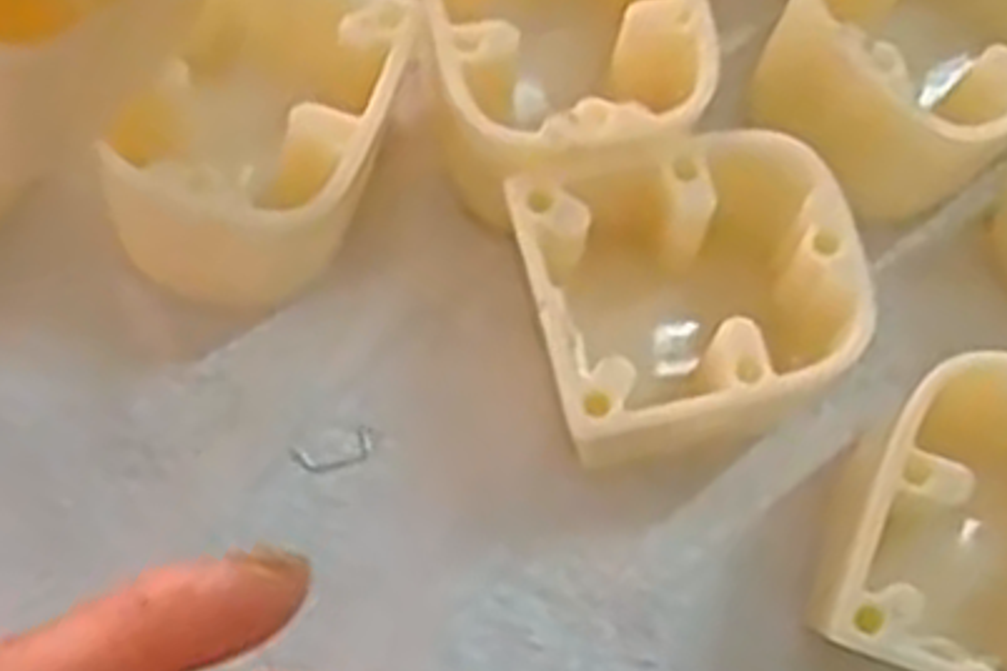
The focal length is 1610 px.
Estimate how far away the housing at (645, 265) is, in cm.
29.0
